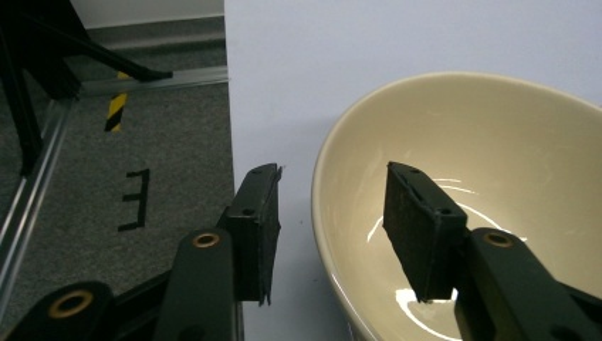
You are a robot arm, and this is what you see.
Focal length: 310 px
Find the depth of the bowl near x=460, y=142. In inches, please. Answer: Somewhere near 5.5 inches.
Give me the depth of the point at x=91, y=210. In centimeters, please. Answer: It's roughly 84.3 centimeters from the lens.
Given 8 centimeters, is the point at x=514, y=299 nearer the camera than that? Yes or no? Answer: yes
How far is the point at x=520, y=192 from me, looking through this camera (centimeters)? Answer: Approximately 13.8 centimeters.
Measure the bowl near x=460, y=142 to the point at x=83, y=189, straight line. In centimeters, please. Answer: About 102.5 centimeters, straight-line.
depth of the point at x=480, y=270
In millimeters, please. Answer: It's about 61 millimeters away.
